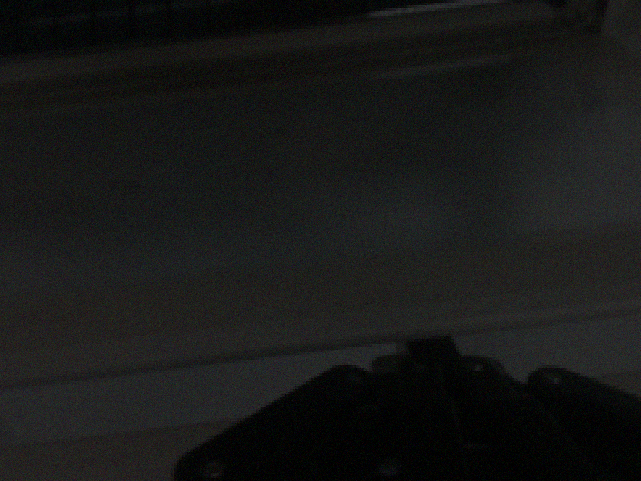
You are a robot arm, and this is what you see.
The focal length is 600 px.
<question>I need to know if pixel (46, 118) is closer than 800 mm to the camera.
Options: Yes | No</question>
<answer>Yes</answer>
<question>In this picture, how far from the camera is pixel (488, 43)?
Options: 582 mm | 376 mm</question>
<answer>376 mm</answer>
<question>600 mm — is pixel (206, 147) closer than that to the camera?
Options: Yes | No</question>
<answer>Yes</answer>
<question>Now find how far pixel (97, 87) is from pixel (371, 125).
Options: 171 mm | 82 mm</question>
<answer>171 mm</answer>
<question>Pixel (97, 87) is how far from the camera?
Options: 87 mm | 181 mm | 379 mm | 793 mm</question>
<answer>379 mm</answer>
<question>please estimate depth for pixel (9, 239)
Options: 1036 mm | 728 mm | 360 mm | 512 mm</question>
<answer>360 mm</answer>
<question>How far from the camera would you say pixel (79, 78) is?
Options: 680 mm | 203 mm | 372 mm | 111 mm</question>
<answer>372 mm</answer>
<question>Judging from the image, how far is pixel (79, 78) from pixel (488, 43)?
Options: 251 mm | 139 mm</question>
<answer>251 mm</answer>
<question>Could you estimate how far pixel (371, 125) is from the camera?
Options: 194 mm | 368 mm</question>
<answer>368 mm</answer>
